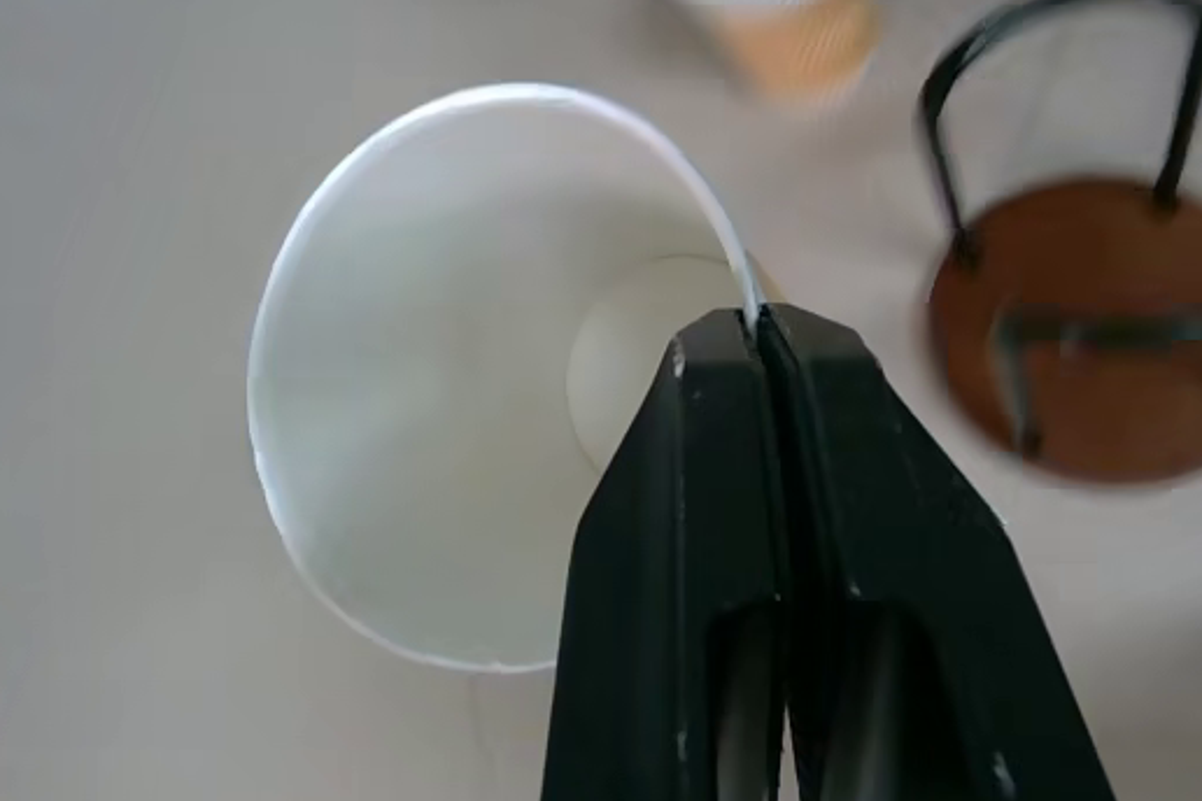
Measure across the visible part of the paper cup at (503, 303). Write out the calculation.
True size ~ 6.6 cm
Opposite edges: (329, 604), (618, 107)
Size in pixels = sqrt((618 - 329)**2 + (604 - 107)**2) = 575 px
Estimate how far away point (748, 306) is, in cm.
9.4
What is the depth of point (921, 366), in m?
0.310
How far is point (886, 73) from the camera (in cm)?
35.7
